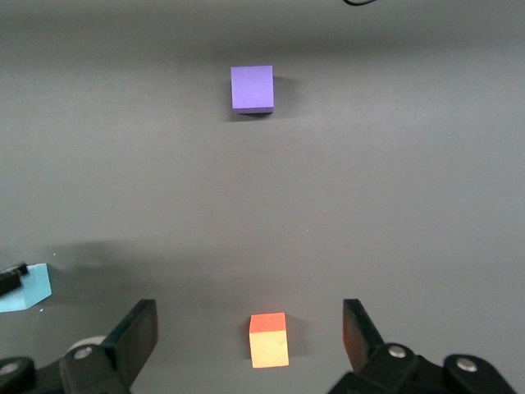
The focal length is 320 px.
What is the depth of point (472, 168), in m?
0.537
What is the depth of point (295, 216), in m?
0.552
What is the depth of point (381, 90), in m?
0.523
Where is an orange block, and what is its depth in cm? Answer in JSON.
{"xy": [270, 341], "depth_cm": 52.2}
